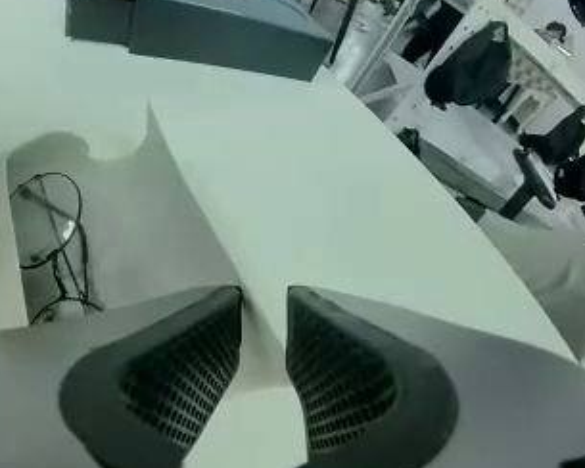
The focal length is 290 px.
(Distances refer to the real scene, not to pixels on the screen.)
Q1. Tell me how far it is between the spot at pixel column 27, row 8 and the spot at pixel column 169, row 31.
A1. 7.7 inches.

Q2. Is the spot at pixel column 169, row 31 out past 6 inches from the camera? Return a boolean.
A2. True

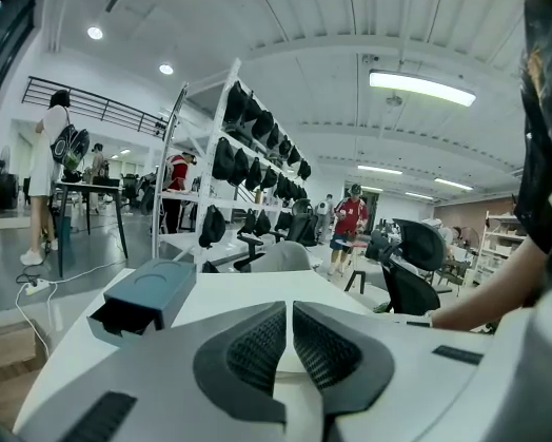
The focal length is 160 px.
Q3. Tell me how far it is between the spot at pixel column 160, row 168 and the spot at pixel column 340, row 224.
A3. 96.7 inches.

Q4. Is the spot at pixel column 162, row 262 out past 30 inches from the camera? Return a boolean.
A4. False

